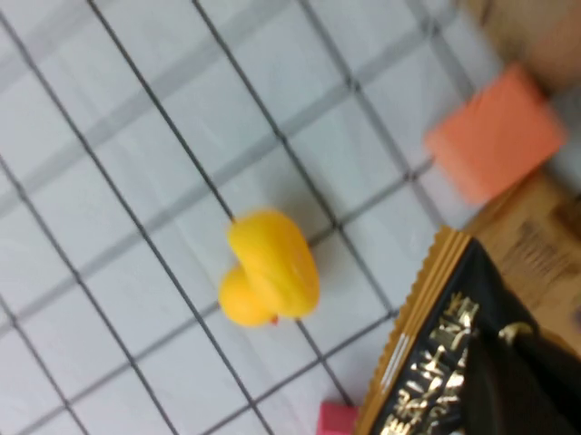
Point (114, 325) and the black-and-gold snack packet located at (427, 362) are 0.200 metres apart.
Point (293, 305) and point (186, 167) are 0.089 metres apart.
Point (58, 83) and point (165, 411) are 0.171 metres apart.
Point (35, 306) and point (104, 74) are 0.122 metres apart.
